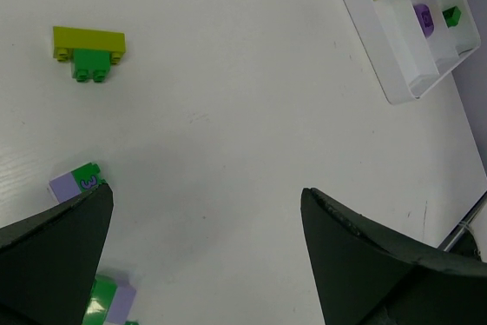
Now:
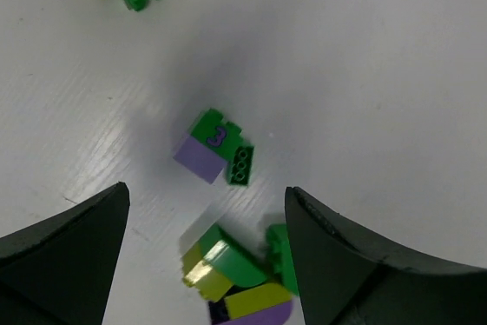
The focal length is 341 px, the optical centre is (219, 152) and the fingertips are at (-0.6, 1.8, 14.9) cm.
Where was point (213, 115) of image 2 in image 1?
[93, 167]
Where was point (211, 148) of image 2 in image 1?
[81, 187]
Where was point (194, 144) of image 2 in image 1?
[70, 179]
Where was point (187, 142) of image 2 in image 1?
[65, 176]
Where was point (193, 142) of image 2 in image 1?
[69, 177]
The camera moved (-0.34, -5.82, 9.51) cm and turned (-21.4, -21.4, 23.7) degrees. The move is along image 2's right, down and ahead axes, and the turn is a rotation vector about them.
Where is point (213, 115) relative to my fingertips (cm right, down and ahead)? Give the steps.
In image 1: (93, 167)
Lens distortion: small
Without the rotation = (93, 167) rotated by (21.4, 21.4, -23.7) degrees = (212, 64)
Shift in y = 64 - 115 = -51 px
Pixels from centre = 64 - 152 = -88 px
Depth = (focal length * move down - pixels from centre * move ahead) / shift = (341 * (-5.82) - (-88) * 9.51) / (-51) = (-1984.62 - (-836.88)) / (-51) = -1147.74 / (-51) = 22.5 cm
Right of the camera = (x - centre x) * depth / focal length = (213 - 219) * 22.5 / 341 = -0.4 cm
Down from the camera = (y - centre y) * depth / focal length = (115 - 152) * 22.5 / 341 = -2.4 cm
From the fingertips = (right, down, depth) - fingertips = (-0.4, -2.4, 22.5) - (-0.6, 1.8, 14.9) = (0.2, -4.2, 7.6) cm
Is that point where the fingertips would close? no
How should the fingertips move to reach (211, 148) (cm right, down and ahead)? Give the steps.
In image 1: (81, 187)
Lens distortion: small
Without the rotation = (81, 187) rotated by (21.4, 21.4, -23.7) degrees = (211, 86)
Shift in y = 86 - 148 = -62 px
Pixels from centre = 86 - 152 = -66 px
Depth = (focal length * move down - pixels from centre * move ahead) / shift = (341 * (-5.82) - (-66) * 9.51) / (-62) = (-1984.62 - (-627.66)) / (-62) = -1356.96 / (-62) = 21.9 cm
Right of the camera = (x - centre x) * depth / focal length = (211 - 219) * 21.9 / 341 = -0.5 cm
Down from the camera = (y - centre y) * depth / focal length = (148 - 152) * 21.9 / 341 = -0.3 cm
From the fingertips = (right, down, depth) - fingertips = (-0.5, -0.3, 21.9) - (-0.6, 1.8, 14.9) = (0.1, -2.1, 7.0) cm
Is that point where the fingertips would close? no
